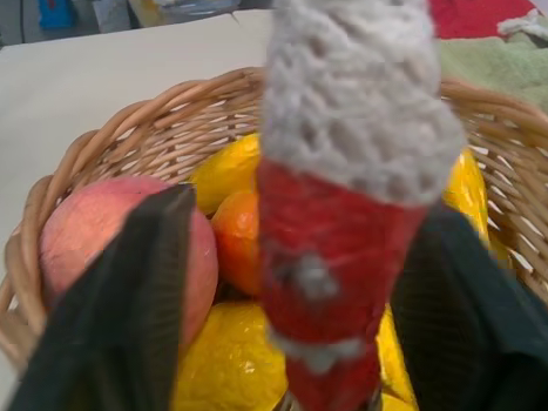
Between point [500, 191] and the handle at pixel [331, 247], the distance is 7.1 inches.
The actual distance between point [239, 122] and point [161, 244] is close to 6.7 inches.
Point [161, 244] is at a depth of 2.9 inches.
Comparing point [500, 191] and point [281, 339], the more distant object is point [500, 191].
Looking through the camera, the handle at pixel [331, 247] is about 2.2 inches away.
